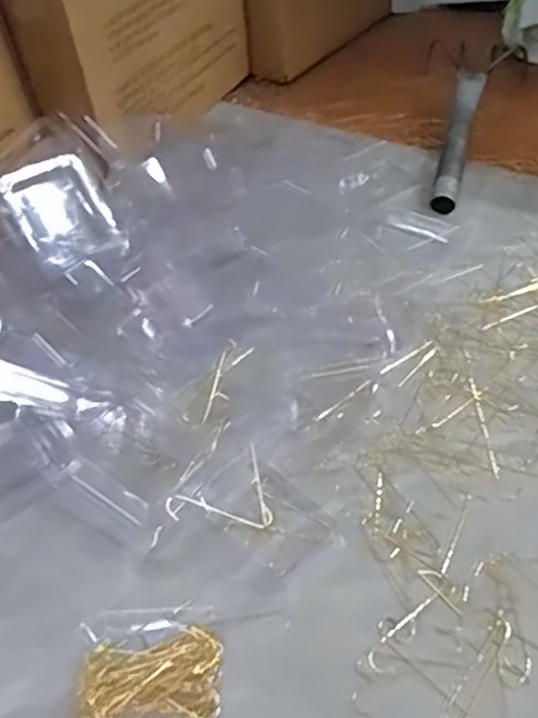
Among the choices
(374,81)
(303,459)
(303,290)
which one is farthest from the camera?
(374,81)

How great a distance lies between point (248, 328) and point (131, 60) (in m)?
0.313

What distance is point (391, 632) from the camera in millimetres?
375

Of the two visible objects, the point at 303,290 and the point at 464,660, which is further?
the point at 303,290

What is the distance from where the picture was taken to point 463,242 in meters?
0.579

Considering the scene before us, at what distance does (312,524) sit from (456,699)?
0.118m

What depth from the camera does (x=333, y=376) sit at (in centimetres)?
49.2

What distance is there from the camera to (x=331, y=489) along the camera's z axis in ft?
1.438

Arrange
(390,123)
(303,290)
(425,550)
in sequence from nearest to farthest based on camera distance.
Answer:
(425,550), (303,290), (390,123)

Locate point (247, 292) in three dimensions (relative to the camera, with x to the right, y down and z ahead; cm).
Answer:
(-1.5, -5.2, 52.2)

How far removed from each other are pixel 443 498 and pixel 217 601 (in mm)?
145

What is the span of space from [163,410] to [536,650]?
10.37 inches

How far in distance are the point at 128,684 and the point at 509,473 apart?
0.805 ft

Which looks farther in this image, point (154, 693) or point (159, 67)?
point (159, 67)

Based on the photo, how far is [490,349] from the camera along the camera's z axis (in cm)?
50.1

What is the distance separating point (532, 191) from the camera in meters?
0.623

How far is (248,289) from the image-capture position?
52.2cm

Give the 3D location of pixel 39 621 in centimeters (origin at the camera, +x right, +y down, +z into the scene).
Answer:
(-12.7, 14.4, 40.7)

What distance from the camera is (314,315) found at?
521mm

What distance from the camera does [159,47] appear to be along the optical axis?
662 millimetres

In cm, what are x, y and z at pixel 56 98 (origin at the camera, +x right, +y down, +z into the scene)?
(-19.2, -23.6, 60.3)

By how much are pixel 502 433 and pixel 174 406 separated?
0.720 feet

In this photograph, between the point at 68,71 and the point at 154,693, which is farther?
the point at 68,71
